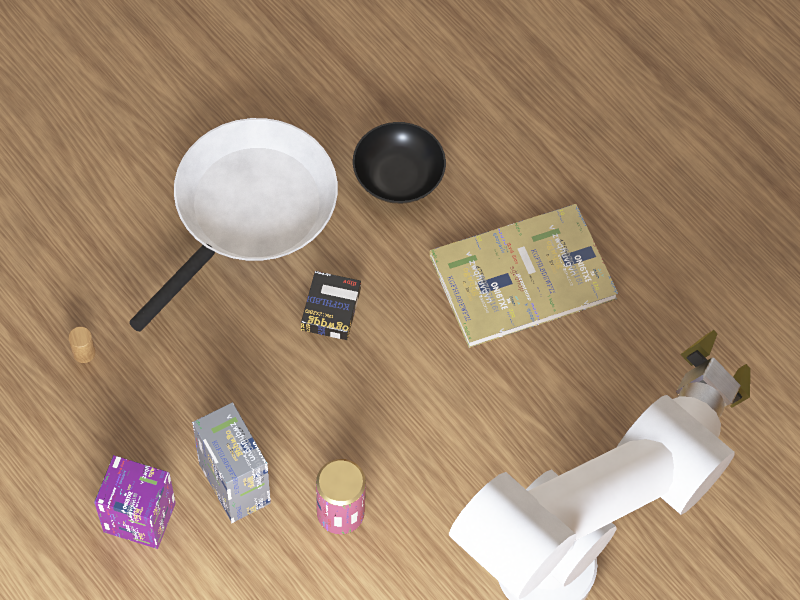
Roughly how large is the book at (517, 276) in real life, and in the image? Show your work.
True size ≈ 23.5 cm
Endpoints: (448, 299), (597, 250)
Size in the image = √((597 - 448)² + (299 - 250)²) = 157 px
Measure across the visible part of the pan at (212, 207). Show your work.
True size ≈ 17.7 cm
Endpoints: (185, 154), (239, 258)
Size in the image = √((239 - 185)² + (258 - 154)²) = 117 px
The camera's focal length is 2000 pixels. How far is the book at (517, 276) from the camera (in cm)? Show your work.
Depth = focal length · true size / size in the image = 2000 · 23.5 / 157 = 299.4 cm
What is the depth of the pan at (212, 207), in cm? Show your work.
Depth = focal length · true size / size in the image = 2000 · 17.7 / 117 = 302.6 cm
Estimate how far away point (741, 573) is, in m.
2.732
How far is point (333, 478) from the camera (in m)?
2.645
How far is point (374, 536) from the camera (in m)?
2.740
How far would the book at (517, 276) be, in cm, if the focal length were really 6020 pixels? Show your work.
Depth = focal length · true size / size in the image = 6020 · 23.5 / 157 = 901.1 cm
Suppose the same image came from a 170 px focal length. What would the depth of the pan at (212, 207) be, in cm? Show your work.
Depth = focal length · true size / size in the image = 170 · 17.7 / 117 = 25.7 cm
